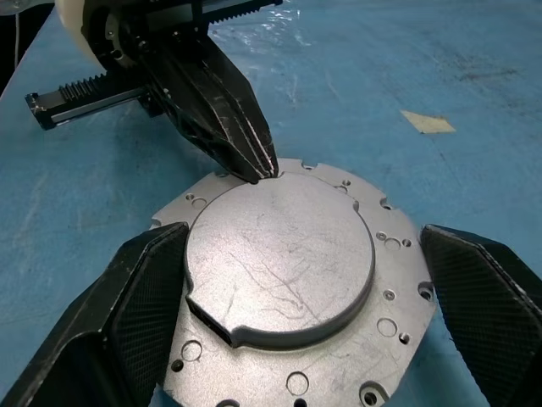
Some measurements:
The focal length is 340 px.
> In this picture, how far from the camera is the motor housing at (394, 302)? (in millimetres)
Depth: 87 millimetres.
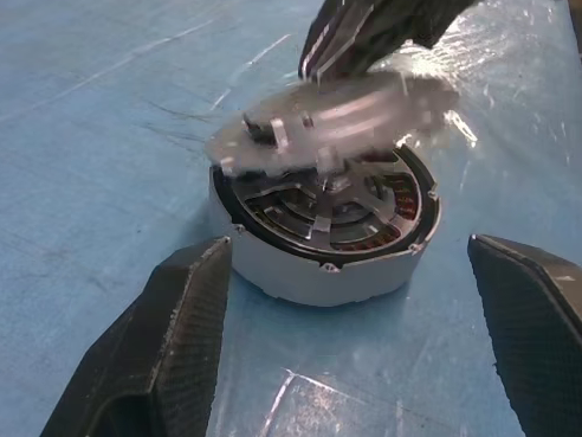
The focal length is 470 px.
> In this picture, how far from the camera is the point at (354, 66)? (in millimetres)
Depth: 167 millimetres.
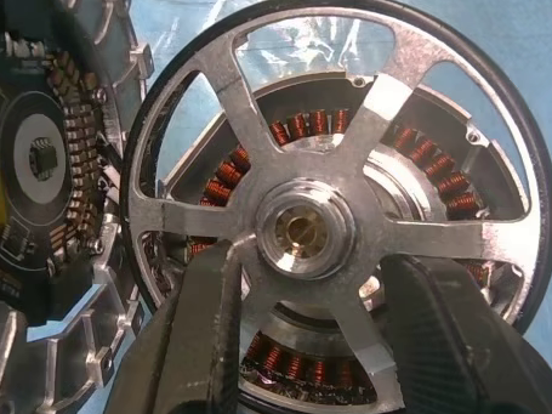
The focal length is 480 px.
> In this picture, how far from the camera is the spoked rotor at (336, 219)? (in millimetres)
Depth: 86 millimetres.
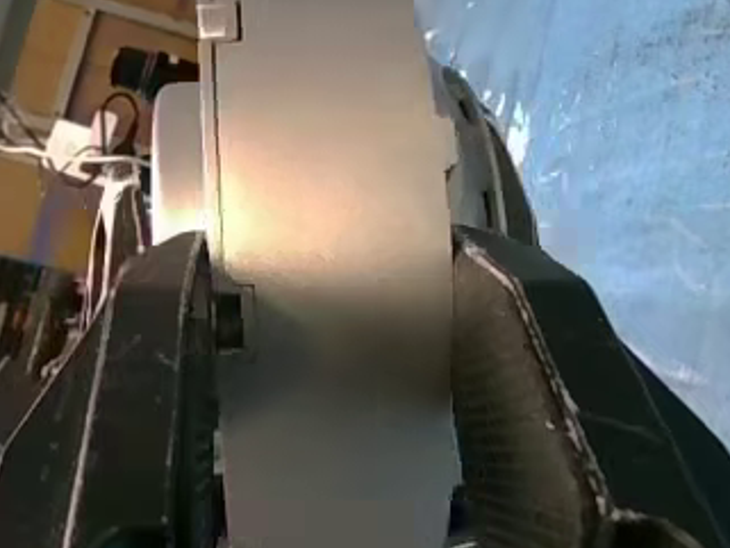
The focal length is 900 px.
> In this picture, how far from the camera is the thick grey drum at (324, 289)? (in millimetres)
Depth: 91 millimetres.
